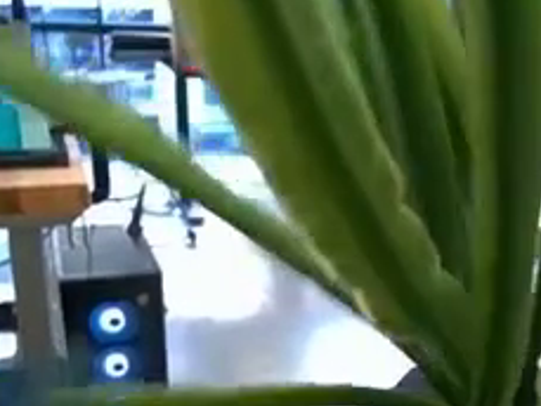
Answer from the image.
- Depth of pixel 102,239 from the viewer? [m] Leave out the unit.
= 2.18
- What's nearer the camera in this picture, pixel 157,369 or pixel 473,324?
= pixel 473,324
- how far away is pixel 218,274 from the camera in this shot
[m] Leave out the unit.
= 3.28
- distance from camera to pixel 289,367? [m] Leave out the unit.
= 2.44
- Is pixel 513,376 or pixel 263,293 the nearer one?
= pixel 513,376
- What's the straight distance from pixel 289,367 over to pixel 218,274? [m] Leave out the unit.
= 0.90
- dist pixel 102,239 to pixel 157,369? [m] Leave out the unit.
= 0.42
